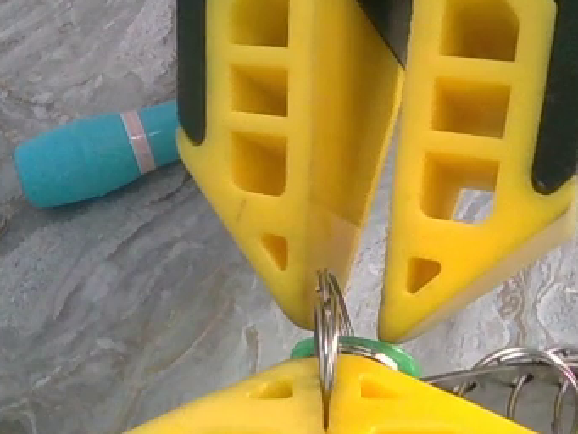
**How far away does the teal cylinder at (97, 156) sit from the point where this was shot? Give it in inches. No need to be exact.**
14 in

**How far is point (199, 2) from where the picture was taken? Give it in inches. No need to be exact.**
4 in

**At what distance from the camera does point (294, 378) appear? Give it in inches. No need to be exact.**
3 in

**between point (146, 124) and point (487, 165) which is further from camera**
Point (146, 124)

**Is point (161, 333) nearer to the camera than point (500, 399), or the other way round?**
Point (500, 399)

